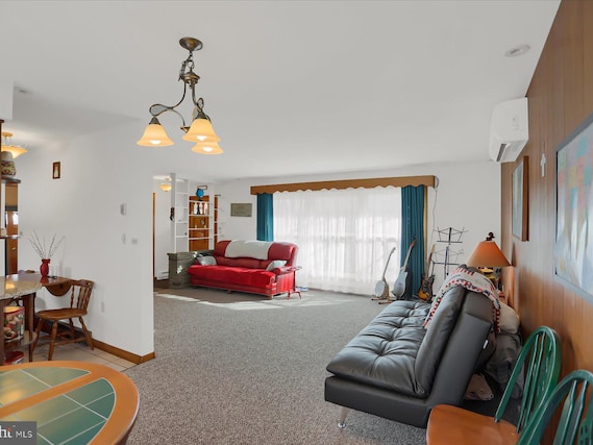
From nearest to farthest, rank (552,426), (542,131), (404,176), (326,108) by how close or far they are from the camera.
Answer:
(552,426)
(542,131)
(326,108)
(404,176)

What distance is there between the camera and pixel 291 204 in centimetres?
716

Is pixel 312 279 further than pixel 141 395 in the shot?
Yes

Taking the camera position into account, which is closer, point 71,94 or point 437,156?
point 71,94

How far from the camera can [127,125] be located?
3256 mm

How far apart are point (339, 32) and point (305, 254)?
217 inches

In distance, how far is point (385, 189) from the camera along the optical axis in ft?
20.1

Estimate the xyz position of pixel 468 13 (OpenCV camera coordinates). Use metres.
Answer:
(0.78, -0.95, 1.52)

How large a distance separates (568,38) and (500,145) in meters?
1.21

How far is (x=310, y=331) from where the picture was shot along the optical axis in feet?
13.6

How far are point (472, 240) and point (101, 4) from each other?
5.52 metres

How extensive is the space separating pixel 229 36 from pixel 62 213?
10.8 ft

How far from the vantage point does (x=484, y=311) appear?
1.89m

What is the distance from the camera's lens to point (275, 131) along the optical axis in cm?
356

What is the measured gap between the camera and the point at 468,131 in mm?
3511

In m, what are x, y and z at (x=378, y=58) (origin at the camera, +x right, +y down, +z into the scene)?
(0.48, -0.95, 1.96)

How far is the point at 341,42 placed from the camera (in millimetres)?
1782

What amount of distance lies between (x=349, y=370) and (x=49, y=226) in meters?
3.90

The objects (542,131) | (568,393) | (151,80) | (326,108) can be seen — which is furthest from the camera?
(326,108)

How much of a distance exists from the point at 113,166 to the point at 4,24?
1.84 m

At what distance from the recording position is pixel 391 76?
220cm

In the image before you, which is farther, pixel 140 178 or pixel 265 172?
pixel 265 172

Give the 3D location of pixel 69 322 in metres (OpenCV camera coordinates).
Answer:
(-2.44, 1.07, 3.64)
